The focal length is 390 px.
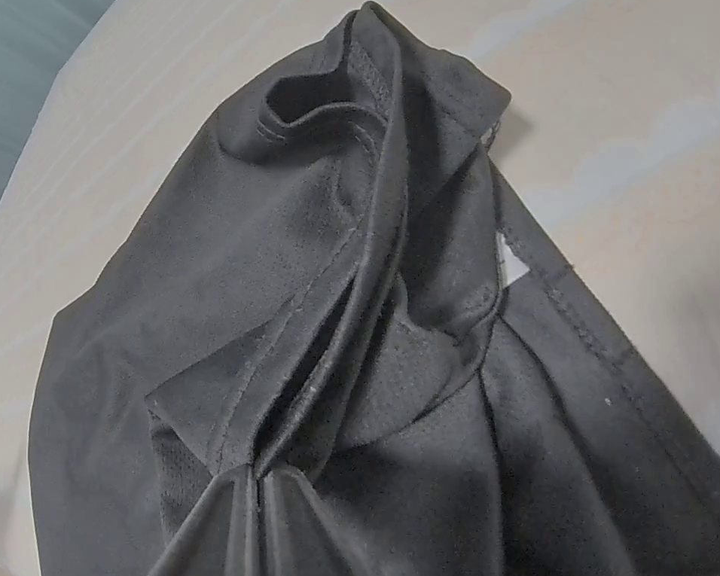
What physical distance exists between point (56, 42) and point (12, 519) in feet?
5.75

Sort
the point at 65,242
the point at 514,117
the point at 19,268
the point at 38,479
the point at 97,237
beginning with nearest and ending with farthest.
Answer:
the point at 514,117 → the point at 38,479 → the point at 97,237 → the point at 65,242 → the point at 19,268

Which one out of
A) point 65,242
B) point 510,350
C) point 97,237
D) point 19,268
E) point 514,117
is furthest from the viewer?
point 19,268

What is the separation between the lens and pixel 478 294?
109mm

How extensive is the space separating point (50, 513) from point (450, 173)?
0.27 metres

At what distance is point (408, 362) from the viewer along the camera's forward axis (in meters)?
0.10

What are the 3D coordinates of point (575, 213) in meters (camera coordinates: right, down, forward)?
(0.063, -0.020, 0.110)

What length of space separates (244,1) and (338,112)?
242 mm

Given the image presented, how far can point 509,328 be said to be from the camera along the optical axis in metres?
0.11

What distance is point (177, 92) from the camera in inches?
10.77

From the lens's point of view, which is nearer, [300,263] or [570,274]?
[570,274]

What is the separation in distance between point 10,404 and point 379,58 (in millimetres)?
417

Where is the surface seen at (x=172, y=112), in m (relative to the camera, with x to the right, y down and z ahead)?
(-0.142, -0.140, 0.266)

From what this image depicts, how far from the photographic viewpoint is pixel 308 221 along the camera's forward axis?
0.14 metres

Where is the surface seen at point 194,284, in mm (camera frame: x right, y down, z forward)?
(-67, -1, 150)

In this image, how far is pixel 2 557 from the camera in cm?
19.9

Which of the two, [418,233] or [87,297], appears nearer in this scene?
[418,233]

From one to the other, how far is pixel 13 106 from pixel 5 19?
0.46 metres

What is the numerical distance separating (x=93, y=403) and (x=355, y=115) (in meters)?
0.18

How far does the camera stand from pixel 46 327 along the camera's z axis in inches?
10.59

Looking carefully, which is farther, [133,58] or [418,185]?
[133,58]

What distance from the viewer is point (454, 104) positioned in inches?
4.63

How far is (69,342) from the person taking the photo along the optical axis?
198 mm
